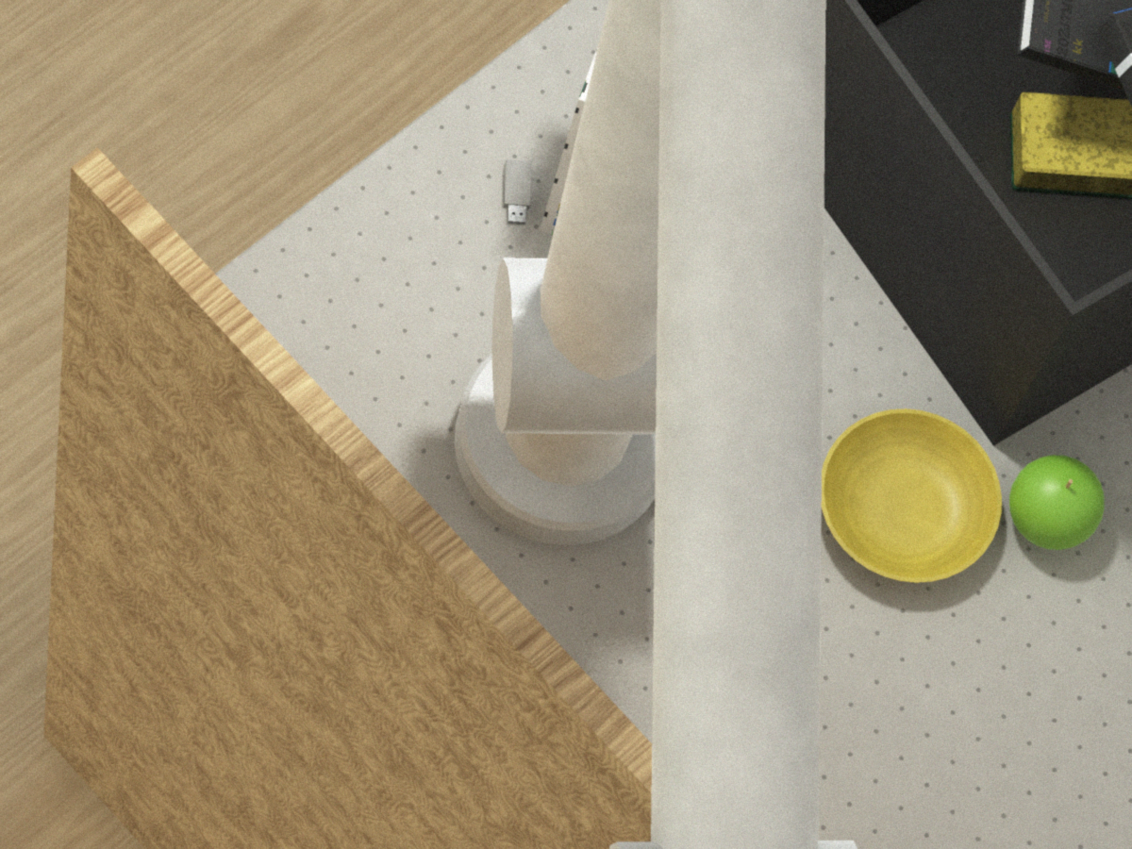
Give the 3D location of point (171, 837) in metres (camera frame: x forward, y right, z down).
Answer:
(3.323, -0.310, 0.324)

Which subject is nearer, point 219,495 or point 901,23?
point 219,495

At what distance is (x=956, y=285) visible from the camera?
8.933ft

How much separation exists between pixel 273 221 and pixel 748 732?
1689 mm

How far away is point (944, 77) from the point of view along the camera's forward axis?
9.488ft

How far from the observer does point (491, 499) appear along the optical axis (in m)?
2.706

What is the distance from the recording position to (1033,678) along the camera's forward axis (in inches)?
107.87

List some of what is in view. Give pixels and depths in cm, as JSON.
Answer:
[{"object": "USB stick", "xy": [517, 190], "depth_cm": 281.4}]

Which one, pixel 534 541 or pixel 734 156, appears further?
pixel 534 541

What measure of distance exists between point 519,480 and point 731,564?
2.269 ft

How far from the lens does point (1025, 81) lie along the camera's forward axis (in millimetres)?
2899

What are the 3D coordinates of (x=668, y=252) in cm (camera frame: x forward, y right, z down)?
(206.0, 5.0, -8.4)

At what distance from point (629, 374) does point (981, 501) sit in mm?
324

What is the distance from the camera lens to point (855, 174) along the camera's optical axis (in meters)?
2.775

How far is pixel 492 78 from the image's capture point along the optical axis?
2.851 meters

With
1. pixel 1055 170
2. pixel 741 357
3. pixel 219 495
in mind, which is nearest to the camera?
pixel 741 357

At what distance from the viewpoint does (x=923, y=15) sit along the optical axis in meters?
2.908

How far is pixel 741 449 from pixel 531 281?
552 mm
